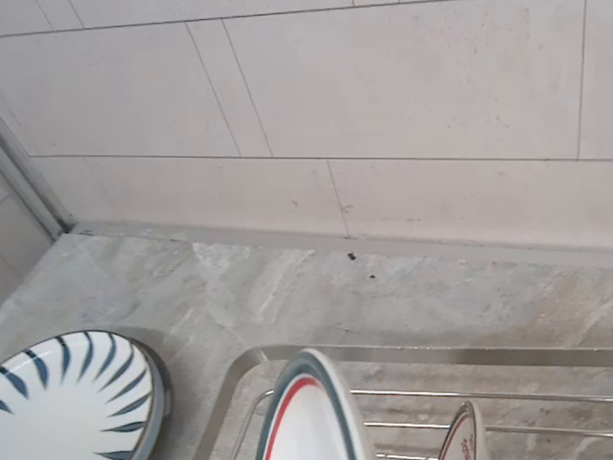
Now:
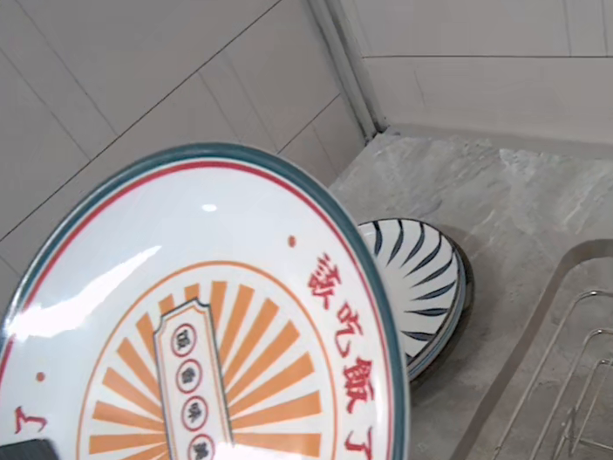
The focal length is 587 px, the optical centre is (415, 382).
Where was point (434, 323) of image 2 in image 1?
[132, 439]
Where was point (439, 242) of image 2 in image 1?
[132, 352]
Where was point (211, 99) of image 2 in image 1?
out of view
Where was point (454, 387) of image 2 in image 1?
out of view
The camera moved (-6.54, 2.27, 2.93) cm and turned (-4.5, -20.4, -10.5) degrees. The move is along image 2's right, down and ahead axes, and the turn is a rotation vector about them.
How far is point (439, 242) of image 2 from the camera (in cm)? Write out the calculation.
Same point in image 1: (132, 352)
Lens distortion: small, but non-square pixels can throw off triangulation
Estimated depth ≈ 52.7 cm
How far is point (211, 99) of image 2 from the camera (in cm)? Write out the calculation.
Same point in image 1: out of view, so can't triangulate
Estimated depth ≈ 64.6 cm
